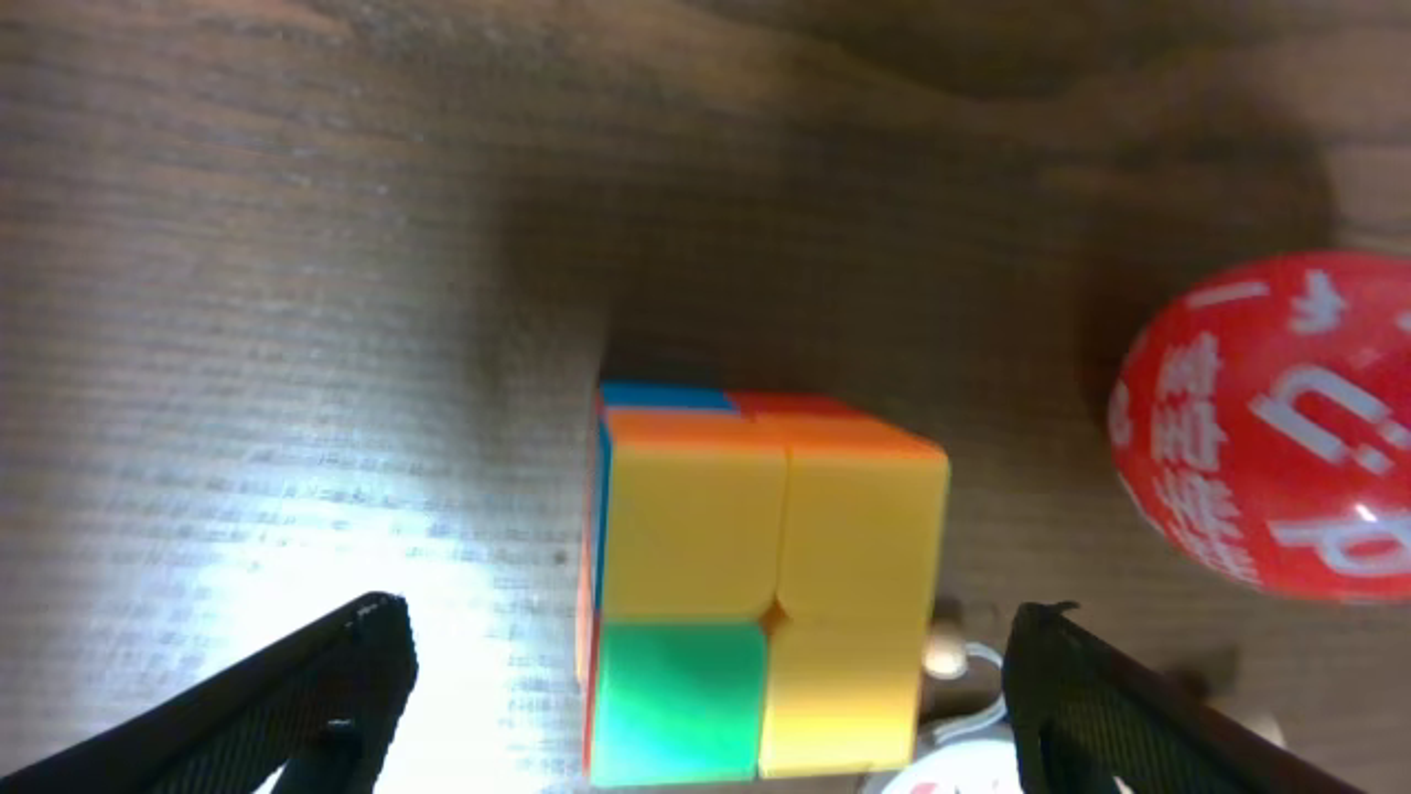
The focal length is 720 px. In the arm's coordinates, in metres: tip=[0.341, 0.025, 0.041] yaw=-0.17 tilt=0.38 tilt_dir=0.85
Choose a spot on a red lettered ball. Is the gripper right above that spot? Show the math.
Red lettered ball: pixel (1262, 393)
Where the gripper would land: (694, 649)
Offset right in the image: about 0.092 m
Offset up in the image: about 0.034 m
Image right, in the arm's axes = (cos(yaw), sin(yaw)) = (cos(-0.17), sin(-0.17)) = (0.986, -0.169)
Image up, in the arm's axes = (-sin(yaw), cos(yaw)) = (0.169, 0.986)
Move = offset right * image right + offset up * image up = 0.092 * (0.986, -0.169) + 0.034 * (0.169, 0.986) = (0.096, 0.018) m
Target = tip + move = (0.341, 0.025) + (0.096, 0.018) = (0.437, 0.043) m
Distance to move = sqrt(0.096^2 + 0.018^2) = 0.098 m
Lined up (within 0.02 m)? 0.098 >= 0.02, so no
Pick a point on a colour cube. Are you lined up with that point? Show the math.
Colour cube: pixel (761, 539)
Where the gripper would land: (694, 649)
Offset right in the image: about 0.009 m
Offset up in the image: about 0.015 m
Image right, in the arm's axes = (cos(yaw), sin(yaw)) = (cos(-0.17), sin(-0.17)) = (0.986, -0.169)
Image up, in the arm's axes = (-sin(yaw), cos(yaw)) = (0.169, 0.986)
Move = offset right * image right + offset up * image up = 0.009 * (0.986, -0.169) + 0.015 * (0.169, 0.986) = (0.011, 0.013) m
Target = tip + move = (0.341, 0.025) + (0.011, 0.013) = (0.352, 0.038) m
Distance to move = sqrt(0.011^2 + 0.013^2) = 0.017 m
Lined up (within 0.02 m)? 0.017 < 0.02, so yes
